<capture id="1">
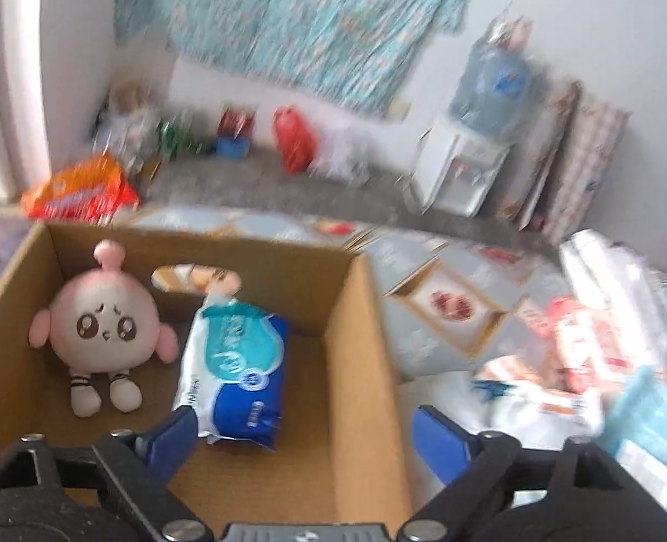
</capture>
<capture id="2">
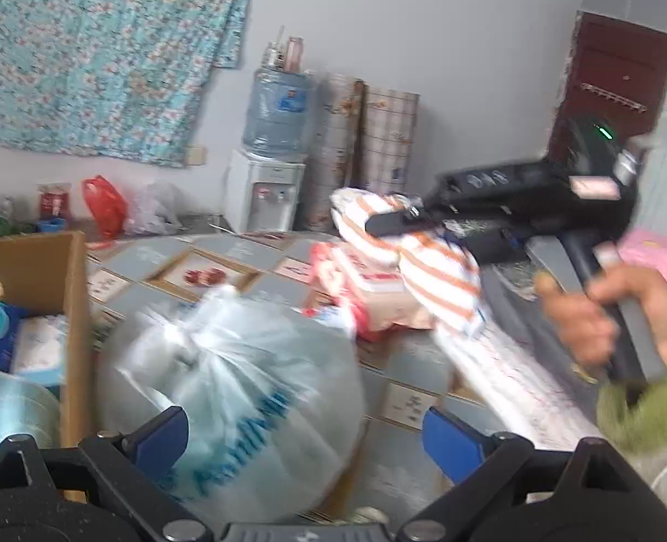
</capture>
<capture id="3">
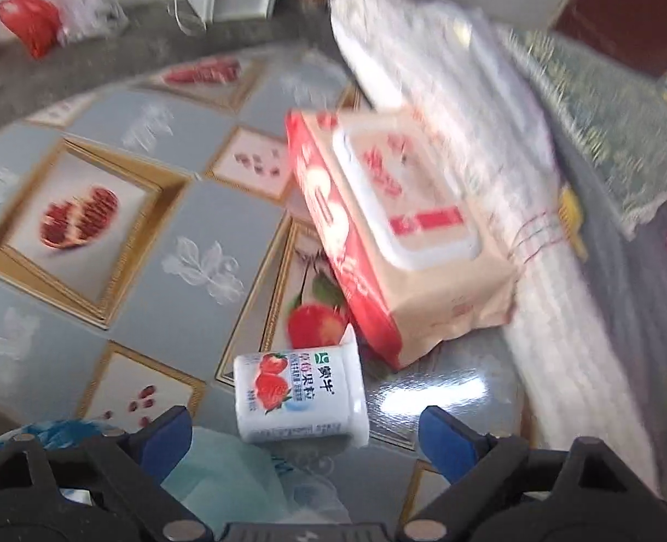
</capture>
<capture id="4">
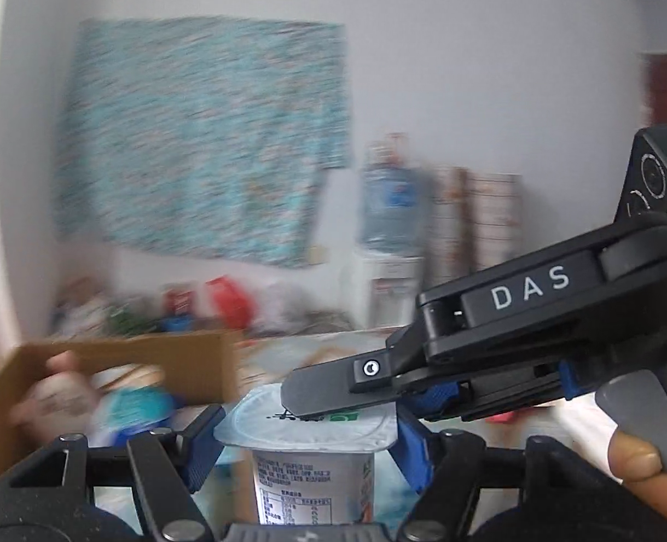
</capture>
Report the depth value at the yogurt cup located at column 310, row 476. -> 13.6 cm.
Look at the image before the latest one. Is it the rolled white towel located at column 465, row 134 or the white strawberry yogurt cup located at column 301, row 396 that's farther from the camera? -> The rolled white towel.
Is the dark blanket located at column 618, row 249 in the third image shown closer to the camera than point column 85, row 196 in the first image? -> Yes.
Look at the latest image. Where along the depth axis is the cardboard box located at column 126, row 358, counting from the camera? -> 44.7 cm.
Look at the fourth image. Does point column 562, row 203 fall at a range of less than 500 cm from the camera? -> Yes.
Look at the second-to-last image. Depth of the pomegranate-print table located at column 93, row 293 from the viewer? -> 22.2 cm.
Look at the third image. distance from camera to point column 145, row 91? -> 31.2 cm.
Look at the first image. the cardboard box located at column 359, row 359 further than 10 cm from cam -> Yes.
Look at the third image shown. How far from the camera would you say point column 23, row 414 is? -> 17.6 cm.
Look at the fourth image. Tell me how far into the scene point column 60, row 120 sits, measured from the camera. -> 147.7 cm.
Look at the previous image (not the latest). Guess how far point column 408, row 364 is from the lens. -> 24.0 cm.
